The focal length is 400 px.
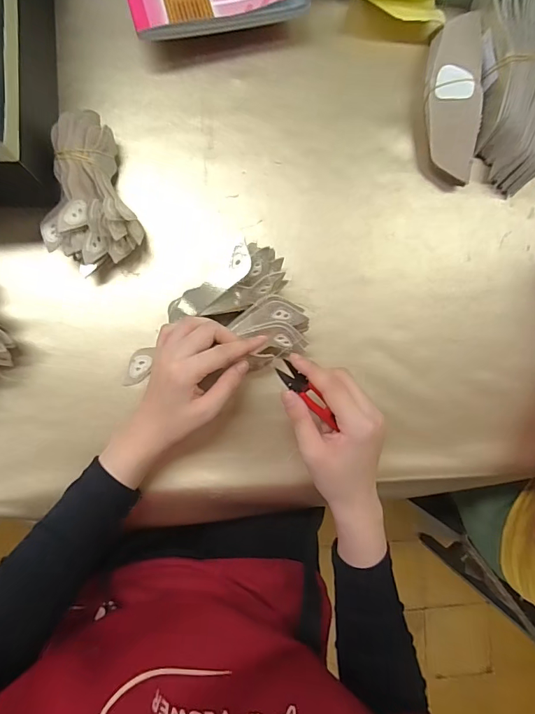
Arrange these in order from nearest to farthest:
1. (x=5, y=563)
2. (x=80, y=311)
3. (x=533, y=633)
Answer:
(x=5, y=563) → (x=80, y=311) → (x=533, y=633)

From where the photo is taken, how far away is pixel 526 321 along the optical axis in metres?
0.444

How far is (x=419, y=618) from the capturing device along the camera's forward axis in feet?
3.754

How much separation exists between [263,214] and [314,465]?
255 mm

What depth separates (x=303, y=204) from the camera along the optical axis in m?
0.426

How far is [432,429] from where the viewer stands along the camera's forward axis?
435mm

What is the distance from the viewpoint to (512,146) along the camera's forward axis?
0.416 meters

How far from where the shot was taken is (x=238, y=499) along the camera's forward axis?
41.3cm

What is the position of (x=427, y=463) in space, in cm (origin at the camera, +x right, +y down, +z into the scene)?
(17.4, 11.6, 43.8)

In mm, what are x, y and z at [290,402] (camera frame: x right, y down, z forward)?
(19, 38, 341)

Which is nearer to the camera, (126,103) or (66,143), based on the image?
(66,143)

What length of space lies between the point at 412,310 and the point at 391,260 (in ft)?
0.193

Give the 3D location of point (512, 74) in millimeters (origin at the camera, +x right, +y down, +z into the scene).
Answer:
(245, -282, 401)

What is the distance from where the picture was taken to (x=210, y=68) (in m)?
0.418

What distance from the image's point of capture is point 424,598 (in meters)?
1.122

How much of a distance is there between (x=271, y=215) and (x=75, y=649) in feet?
1.323

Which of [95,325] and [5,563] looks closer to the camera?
[5,563]

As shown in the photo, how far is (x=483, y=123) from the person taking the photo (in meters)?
0.418

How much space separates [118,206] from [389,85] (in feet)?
1.044

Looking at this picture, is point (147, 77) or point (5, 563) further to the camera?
point (147, 77)

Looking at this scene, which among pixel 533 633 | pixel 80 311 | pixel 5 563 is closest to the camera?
pixel 5 563

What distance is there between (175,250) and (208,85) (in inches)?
6.93

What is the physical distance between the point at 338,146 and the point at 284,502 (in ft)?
1.242
